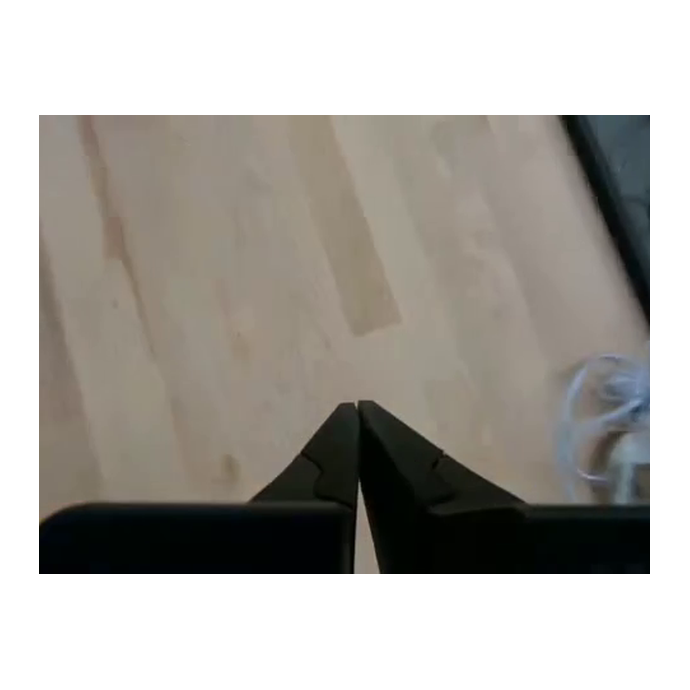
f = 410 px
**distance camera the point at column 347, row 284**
Somewhere near 34 centimetres.

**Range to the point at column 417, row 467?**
I'd estimate 7 centimetres.

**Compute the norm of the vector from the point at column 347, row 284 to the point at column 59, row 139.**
It's about 23 centimetres.

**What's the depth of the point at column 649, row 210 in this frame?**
Around 49 centimetres.

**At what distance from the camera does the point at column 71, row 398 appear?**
Depth: 23 centimetres.

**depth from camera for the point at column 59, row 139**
It's about 26 centimetres away.

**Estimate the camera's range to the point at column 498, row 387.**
I'd say 38 centimetres.

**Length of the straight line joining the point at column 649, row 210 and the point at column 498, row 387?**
Close to 30 centimetres.

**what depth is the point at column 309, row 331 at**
I'd say 31 centimetres.

